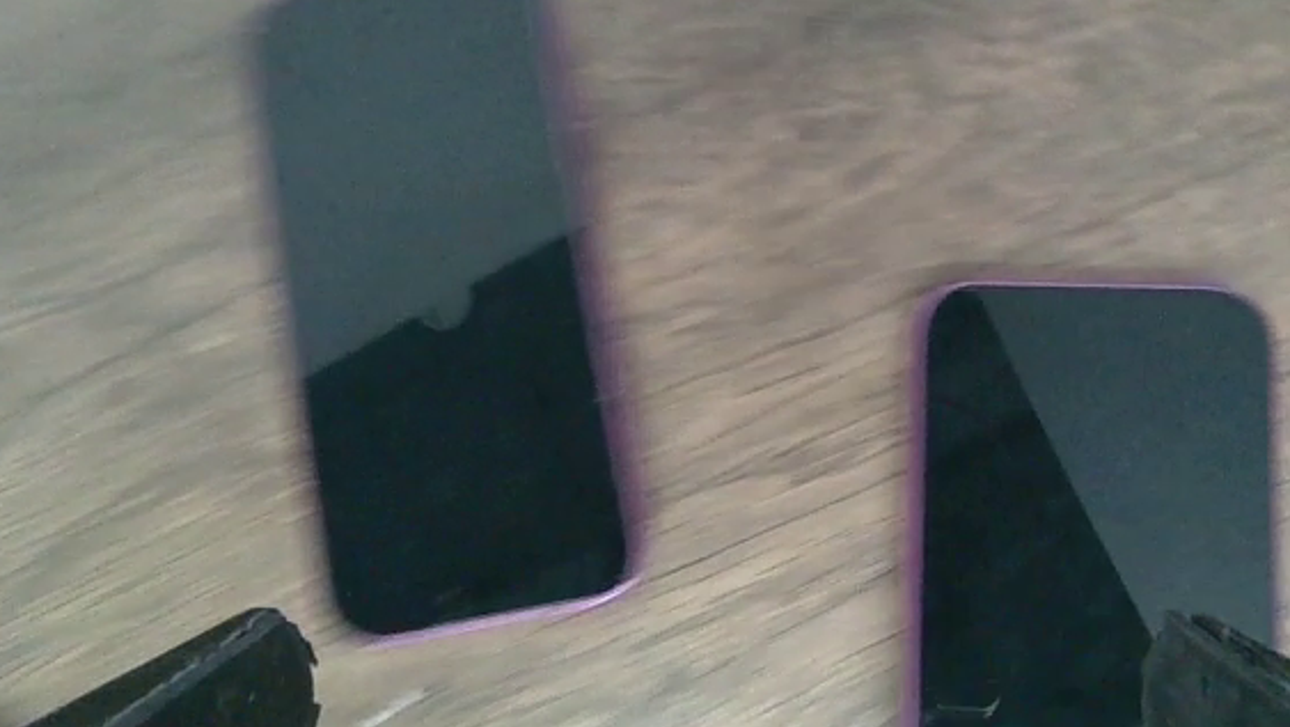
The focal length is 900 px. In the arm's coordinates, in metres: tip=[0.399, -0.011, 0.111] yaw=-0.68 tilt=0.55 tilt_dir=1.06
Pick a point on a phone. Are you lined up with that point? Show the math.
Phone: at (429, 161)
Spot straight below the gripper: (772, 558)
Error right in the picture ≈ -0.074 m
Error up in the picture ≈ 0.085 m
Picture right, in the arm's axes = (cos(yaw), sin(yaw)) = (cos(-0.68), sin(-0.68)) = (0.778, -0.629)
Picture up, in the arm's axes = (-sin(yaw), cos(yaw)) = (0.629, 0.778)
Move = error right · picture right + error up · picture up = -0.074 · (0.778, -0.629) + 0.085 · (0.629, 0.778) = (-0.004, 0.113) m
Goal = tip + move = (0.399, -0.011) + (-0.004, 0.113) = (0.395, 0.102) m
Length of the move = √((-0.004)² + 0.113²) = 0.113 m
Lined up (within 0.02 m)? 0.113 ≥ 0.02, so no
